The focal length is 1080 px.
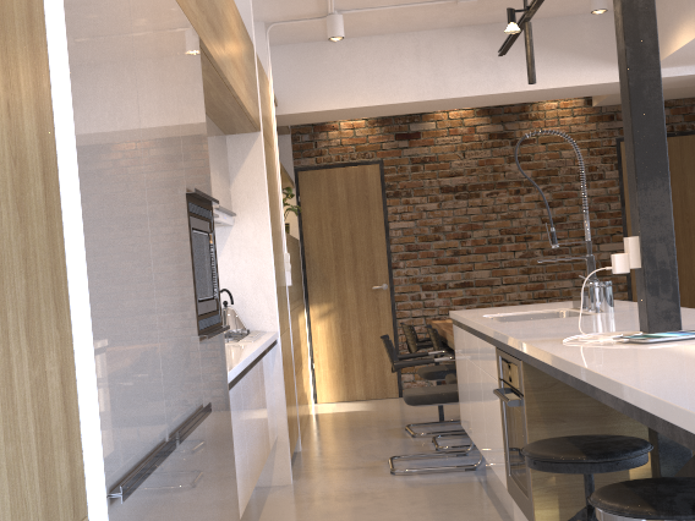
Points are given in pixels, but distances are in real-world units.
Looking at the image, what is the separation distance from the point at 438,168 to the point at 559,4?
243 cm

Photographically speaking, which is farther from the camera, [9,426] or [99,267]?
[99,267]

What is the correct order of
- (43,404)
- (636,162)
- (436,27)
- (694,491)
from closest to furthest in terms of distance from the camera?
(43,404) < (694,491) < (636,162) < (436,27)

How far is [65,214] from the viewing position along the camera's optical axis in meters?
1.66

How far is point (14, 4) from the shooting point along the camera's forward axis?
1.49 metres

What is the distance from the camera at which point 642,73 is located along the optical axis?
3341mm

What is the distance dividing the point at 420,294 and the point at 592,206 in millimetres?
1691

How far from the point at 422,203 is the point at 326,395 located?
192cm

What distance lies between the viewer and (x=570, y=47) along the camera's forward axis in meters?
8.00

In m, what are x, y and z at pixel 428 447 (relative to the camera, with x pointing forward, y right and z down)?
(7.00, 0.52, 1.20)

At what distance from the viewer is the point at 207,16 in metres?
3.88

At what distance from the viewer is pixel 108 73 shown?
6.82ft

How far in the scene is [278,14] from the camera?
23.1ft

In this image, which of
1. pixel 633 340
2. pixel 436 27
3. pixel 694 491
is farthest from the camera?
pixel 436 27

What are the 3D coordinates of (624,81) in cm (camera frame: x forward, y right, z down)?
(338, 84, -54)

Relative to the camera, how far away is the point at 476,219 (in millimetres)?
9747

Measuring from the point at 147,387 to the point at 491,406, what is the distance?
251 cm

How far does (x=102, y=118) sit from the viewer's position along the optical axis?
1991mm

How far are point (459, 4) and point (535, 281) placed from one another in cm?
333

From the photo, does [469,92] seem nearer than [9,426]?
No

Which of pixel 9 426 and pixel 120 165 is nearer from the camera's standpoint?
pixel 9 426

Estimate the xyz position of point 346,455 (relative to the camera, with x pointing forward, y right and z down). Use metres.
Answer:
(6.90, -0.01, 1.24)

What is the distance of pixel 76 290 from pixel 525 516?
8.00 feet
